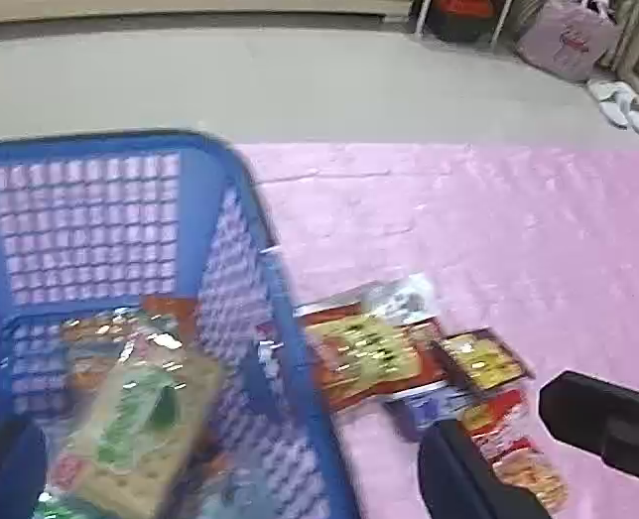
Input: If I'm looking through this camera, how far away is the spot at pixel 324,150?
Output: 56.6 centimeters
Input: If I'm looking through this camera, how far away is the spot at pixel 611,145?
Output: 165.1 centimeters
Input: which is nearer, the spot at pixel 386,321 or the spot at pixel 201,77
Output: the spot at pixel 386,321
